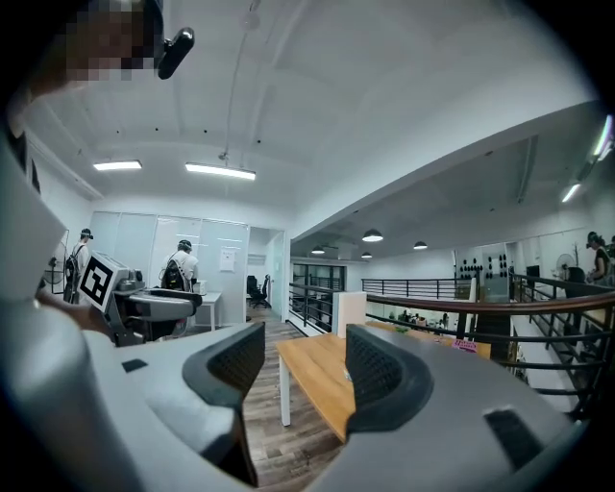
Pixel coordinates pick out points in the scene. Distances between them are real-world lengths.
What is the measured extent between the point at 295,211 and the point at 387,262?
556.8 cm

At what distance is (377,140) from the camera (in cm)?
140.1

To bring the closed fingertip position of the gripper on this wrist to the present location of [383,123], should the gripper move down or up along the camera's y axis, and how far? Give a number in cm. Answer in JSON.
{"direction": "up", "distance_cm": 157.2}

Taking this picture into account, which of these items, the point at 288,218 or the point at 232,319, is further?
the point at 288,218

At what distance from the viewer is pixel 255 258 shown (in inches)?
219.94

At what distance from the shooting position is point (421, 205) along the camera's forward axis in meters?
3.65

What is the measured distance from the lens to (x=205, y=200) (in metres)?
2.79

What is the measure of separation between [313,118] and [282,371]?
3184 millimetres

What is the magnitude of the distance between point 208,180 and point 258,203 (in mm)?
1351

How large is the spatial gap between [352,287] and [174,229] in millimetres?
7949

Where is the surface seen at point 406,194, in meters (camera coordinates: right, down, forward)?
(2.652, -1.511, 3.305)

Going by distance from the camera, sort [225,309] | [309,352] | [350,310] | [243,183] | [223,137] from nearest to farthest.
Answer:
[309,352]
[350,310]
[223,137]
[225,309]
[243,183]

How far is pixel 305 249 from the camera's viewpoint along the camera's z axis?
605.0cm

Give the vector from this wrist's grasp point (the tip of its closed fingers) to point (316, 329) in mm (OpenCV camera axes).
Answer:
(172, 1436, 2458)

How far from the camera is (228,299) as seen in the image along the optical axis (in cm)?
278.3

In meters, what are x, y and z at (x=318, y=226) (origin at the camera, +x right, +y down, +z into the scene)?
(0.198, -0.458, 2.669)

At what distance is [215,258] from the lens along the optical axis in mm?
2785

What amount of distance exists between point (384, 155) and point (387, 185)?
38.3cm

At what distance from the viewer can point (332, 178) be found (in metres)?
2.22

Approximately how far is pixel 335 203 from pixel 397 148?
112.3 cm

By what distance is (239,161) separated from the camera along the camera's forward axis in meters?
2.73

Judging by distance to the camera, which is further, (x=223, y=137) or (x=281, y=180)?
(x=281, y=180)

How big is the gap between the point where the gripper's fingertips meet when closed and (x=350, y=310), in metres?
1.00

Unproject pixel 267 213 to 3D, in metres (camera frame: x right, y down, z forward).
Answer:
(-0.987, -0.909, 3.420)

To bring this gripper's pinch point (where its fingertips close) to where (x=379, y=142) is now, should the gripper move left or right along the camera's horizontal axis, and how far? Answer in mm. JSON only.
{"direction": "right", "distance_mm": 845}

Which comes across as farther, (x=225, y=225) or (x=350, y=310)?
(x=225, y=225)

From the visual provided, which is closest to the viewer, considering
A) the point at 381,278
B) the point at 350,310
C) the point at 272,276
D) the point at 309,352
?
the point at 309,352
